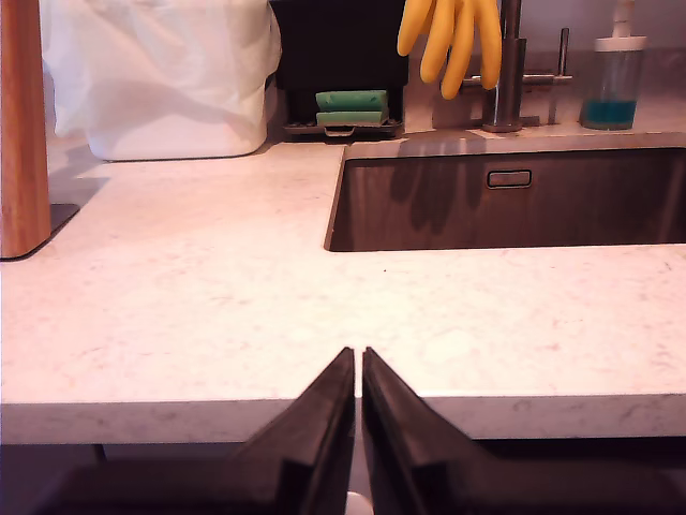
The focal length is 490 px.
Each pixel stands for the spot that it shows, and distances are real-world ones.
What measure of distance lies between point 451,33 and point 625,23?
292mm

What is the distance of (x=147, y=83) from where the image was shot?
0.507 metres

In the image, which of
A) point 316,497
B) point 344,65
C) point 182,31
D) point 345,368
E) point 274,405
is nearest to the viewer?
point 316,497

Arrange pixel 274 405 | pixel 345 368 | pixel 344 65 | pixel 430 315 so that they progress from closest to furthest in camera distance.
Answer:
pixel 345 368, pixel 274 405, pixel 430 315, pixel 344 65

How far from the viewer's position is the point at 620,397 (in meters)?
0.180

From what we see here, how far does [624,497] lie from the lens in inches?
2.06

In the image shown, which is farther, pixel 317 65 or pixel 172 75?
pixel 317 65

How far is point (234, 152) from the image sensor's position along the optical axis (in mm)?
559

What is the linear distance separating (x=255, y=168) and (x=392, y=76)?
23.3 centimetres

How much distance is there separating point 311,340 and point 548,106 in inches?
25.31

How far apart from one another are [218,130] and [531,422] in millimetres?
467

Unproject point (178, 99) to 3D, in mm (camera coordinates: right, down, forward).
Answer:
(-182, -169, 521)

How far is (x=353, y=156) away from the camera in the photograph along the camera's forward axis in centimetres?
56.9

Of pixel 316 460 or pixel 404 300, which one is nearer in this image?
pixel 316 460

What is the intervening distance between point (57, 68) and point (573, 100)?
2.151ft

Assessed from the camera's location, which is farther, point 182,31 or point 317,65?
point 317,65

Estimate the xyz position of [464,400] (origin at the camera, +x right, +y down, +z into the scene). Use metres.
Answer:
(0.042, 0.053, 0.180)

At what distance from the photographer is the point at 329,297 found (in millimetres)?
253

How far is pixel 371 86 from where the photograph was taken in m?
0.632

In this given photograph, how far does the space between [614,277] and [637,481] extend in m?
0.236

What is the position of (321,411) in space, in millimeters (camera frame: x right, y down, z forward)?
(-5, 30, 94)

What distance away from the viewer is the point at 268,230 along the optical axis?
1.156 feet

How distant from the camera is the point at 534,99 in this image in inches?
28.16
